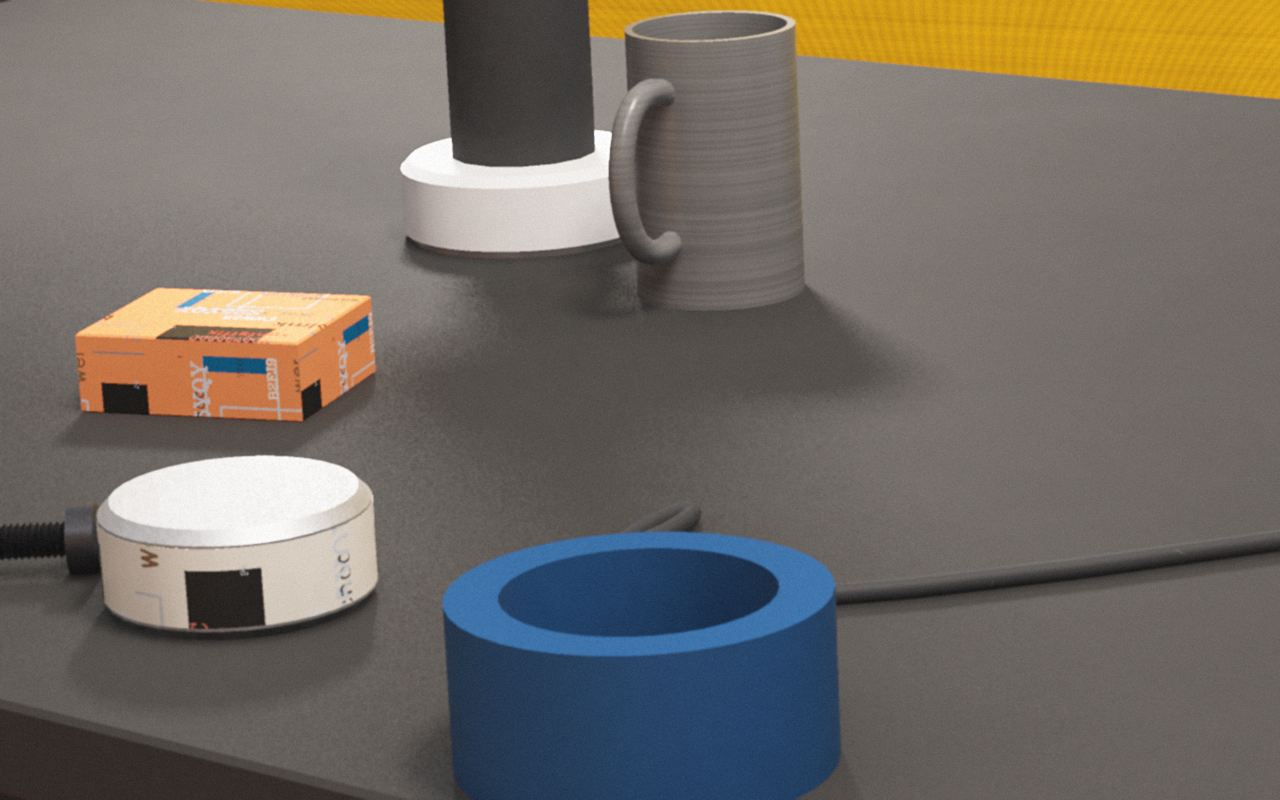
* **point-to-point distance the box at (226, 354)–the mug at (710, 160):** 22.3 centimeters.
* **depth of the can at (237, 548):** 118.2 centimeters.
* **range to the mug at (710, 160):** 154.0 centimeters.
* **less depth (pixel (1155, 187) vs the box at (226, 354)):** The box at (226, 354).
